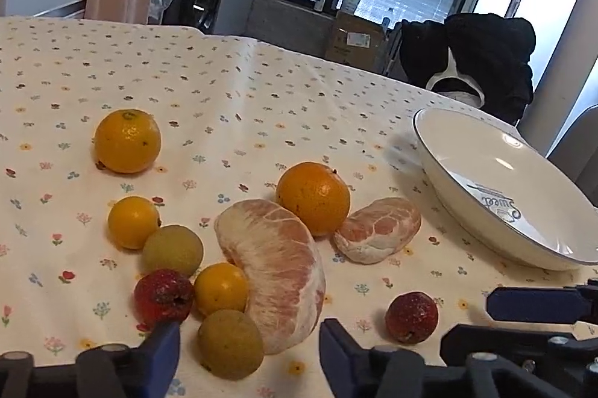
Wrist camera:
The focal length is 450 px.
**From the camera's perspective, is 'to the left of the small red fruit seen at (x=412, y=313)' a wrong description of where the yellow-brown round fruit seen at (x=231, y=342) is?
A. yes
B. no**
B.

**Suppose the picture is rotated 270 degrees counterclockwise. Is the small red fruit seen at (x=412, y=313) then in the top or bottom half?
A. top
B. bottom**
B.

